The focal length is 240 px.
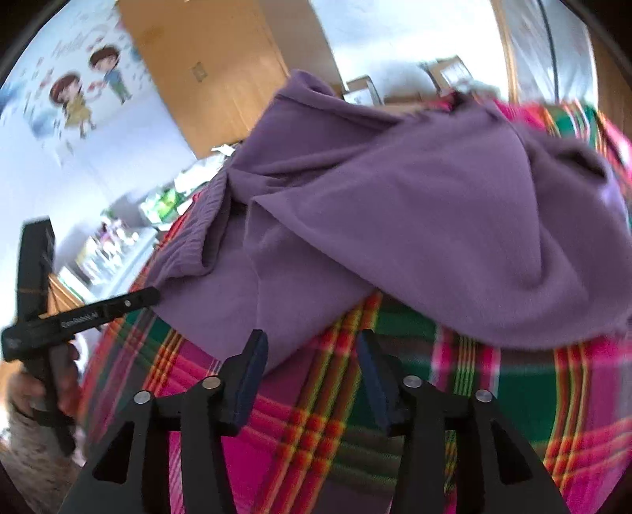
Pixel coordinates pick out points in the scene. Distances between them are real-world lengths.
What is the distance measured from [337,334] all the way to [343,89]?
1.47 meters

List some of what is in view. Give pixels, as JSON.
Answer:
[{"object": "wooden door", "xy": [205, 67]}]

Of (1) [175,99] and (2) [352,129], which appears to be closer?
(2) [352,129]

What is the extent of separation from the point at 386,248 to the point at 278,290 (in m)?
0.07

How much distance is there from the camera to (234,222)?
0.740ft

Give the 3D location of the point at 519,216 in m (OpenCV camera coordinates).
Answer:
(0.098, -0.026, 0.084)

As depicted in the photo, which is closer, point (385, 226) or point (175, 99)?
point (385, 226)

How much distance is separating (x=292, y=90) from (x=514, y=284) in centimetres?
23.9

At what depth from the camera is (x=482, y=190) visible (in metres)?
0.10

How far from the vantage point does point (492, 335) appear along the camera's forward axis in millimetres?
96

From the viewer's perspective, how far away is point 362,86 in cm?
103.4

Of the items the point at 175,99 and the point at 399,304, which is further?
the point at 175,99

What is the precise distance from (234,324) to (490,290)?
0.524ft

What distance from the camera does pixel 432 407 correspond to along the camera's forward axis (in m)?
0.06

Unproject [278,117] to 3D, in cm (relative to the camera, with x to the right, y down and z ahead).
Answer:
(-3.6, -15.2, 20.4)

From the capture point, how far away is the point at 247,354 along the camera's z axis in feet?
0.30

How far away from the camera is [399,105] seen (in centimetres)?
39.8

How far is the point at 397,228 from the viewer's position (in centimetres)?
12.1
